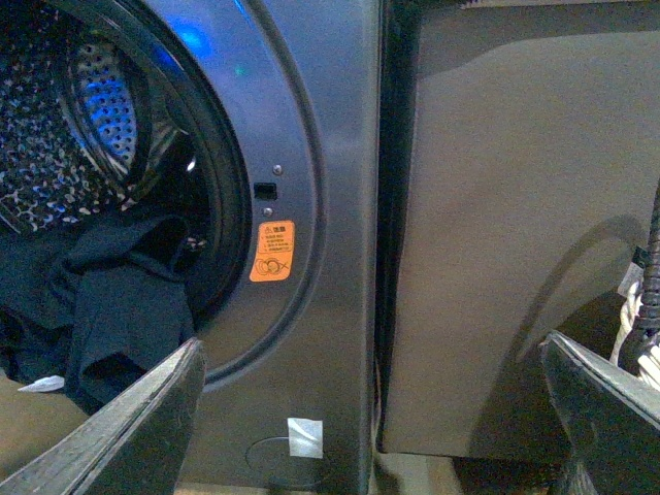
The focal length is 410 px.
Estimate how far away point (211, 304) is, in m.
0.398
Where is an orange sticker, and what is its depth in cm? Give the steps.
Pixel: (270, 251)
Edge pixels: (256, 248), (293, 255)
Size in the image = √((293 - 256)² + (255 - 248)²) = 38 px
True size ≈ 3.3 cm
Distance = focal length × true size / size in the image = 410 × 3.3 / 38 = 35.6 cm
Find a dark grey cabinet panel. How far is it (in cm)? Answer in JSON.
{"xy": [505, 206], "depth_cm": 33.4}
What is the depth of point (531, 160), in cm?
31.3
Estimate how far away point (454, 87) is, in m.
0.295
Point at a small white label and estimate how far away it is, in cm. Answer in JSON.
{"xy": [41, 385], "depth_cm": 42.2}
